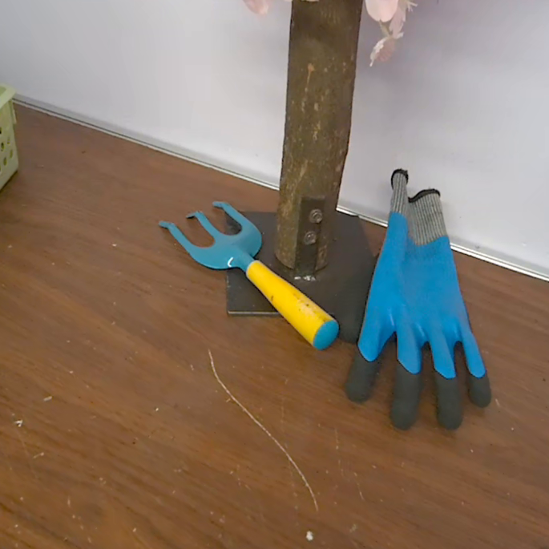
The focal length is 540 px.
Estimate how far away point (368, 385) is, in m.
0.405
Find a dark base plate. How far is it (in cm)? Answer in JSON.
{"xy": [341, 285], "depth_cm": 49.4}
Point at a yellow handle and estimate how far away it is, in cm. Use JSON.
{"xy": [308, 319], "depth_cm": 42.4}
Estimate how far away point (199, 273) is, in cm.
50.6
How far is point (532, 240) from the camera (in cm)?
53.6
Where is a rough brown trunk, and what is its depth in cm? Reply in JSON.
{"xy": [324, 25], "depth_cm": 36.4}
